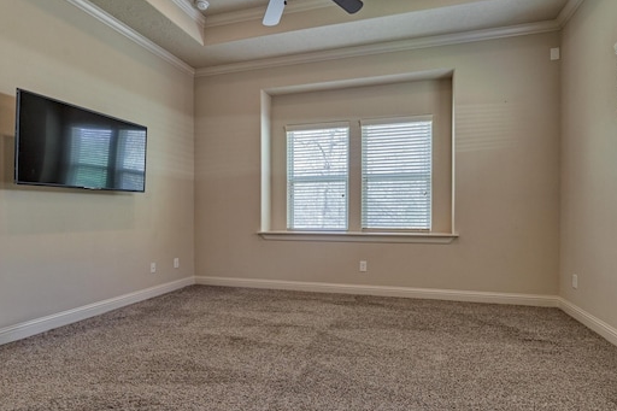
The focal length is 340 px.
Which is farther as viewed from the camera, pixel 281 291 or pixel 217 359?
pixel 281 291

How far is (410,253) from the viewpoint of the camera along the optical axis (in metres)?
3.83

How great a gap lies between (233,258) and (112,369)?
7.83 ft

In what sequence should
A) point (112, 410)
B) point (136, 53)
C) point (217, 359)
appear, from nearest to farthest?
1. point (112, 410)
2. point (217, 359)
3. point (136, 53)

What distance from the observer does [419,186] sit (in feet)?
13.1

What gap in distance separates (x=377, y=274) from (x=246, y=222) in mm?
1785

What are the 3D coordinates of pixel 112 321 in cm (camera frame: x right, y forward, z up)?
(-175, 314, -104)

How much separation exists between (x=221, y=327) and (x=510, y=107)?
355cm

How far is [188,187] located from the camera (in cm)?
460

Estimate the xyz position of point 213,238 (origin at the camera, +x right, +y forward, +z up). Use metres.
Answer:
(-1.24, 4.60, -0.44)

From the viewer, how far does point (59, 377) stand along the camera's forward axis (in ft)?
6.77

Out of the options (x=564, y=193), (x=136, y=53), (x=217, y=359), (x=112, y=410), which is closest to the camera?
(x=112, y=410)

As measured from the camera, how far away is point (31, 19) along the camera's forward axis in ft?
9.42

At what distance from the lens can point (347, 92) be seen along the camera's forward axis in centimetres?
426

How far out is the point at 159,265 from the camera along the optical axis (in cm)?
411

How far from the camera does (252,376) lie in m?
2.02

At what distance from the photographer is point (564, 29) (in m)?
3.27

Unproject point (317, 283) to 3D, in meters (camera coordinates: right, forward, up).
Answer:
(0.12, 4.16, -0.96)

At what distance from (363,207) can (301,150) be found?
1107 mm

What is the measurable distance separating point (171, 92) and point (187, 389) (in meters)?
3.57

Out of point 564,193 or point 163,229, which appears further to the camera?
point 163,229

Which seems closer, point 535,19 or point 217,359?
point 217,359

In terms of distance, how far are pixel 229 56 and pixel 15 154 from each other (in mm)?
2494
